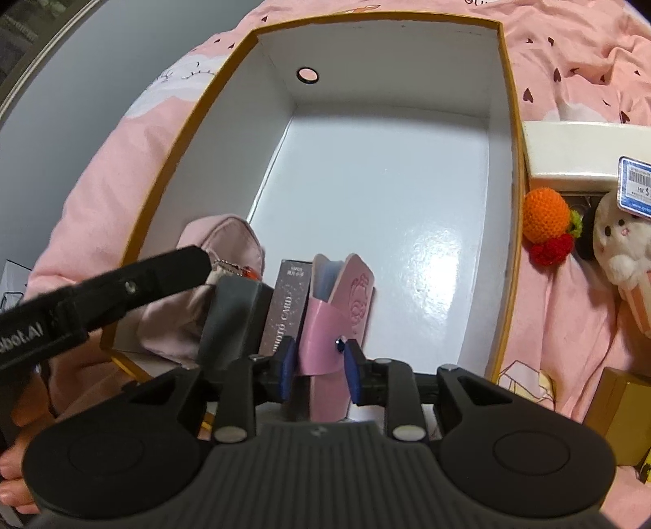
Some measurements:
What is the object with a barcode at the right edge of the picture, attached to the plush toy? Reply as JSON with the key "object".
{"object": "price tag"}
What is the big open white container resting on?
A pink patterned cloth
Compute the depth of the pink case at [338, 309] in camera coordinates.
It's 6.1 inches away.
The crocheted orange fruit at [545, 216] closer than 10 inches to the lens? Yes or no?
Yes.
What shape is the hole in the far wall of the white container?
Round
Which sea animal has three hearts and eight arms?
The octopus
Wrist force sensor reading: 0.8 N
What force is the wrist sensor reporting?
The wrist sensor is reporting a force of 0.8 N.
